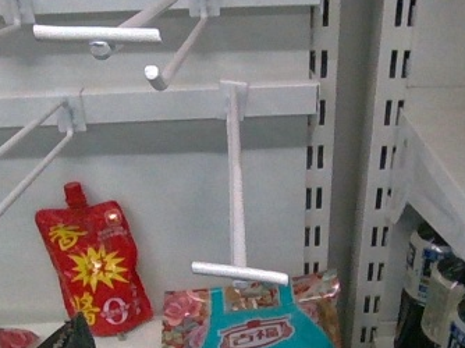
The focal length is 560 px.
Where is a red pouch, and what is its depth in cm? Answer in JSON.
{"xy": [93, 252], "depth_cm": 59.2}
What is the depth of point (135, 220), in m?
0.592
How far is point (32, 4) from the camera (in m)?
0.448
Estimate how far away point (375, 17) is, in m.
0.530
